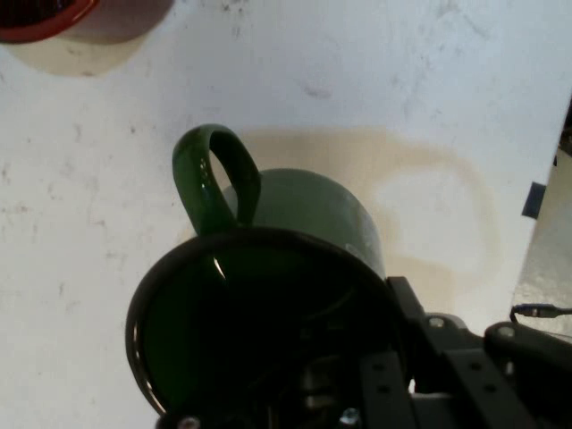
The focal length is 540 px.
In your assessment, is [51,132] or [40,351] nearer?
[51,132]

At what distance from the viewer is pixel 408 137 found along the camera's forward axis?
27.8 centimetres

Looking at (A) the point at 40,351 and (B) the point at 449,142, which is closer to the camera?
(B) the point at 449,142

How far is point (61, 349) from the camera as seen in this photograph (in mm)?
329

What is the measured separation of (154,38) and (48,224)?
0.122 meters

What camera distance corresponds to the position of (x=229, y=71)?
28.1 centimetres

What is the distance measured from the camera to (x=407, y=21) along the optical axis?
0.265m

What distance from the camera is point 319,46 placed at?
27.3 cm

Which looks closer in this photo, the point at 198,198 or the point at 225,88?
the point at 198,198

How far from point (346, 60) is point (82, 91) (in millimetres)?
141

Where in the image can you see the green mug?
(269, 296)

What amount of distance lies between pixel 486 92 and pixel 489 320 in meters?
0.121

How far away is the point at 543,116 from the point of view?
0.879 ft

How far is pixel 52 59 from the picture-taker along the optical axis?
289 mm

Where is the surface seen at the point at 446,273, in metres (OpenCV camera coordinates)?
(0.086, 0.032, 0.292)

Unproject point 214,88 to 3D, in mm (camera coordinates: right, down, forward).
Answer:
(-38, -66, 283)

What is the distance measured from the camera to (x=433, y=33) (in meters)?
0.265

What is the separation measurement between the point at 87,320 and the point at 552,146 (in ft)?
0.897
